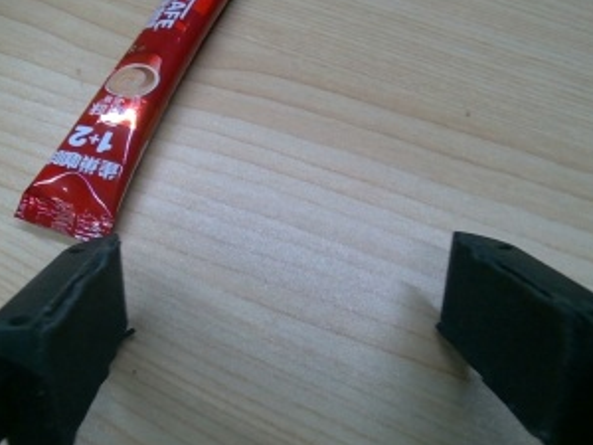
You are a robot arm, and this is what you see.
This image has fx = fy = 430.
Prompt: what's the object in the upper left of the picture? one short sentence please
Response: it's a stick sachet of instant coffee.

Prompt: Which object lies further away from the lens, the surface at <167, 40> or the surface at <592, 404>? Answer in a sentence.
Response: My answer is the surface at <167, 40>.

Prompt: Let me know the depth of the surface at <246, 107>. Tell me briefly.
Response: Estimated at 13.7 cm.

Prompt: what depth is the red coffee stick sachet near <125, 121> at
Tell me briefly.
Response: Somewhere near 11.5 cm.

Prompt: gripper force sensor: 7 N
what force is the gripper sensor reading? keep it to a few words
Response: 7 N

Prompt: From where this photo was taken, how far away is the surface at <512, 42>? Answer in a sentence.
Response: That's 16.5 cm.

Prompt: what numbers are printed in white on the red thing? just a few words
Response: 1+2

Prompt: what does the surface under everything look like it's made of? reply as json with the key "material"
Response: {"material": "wood"}

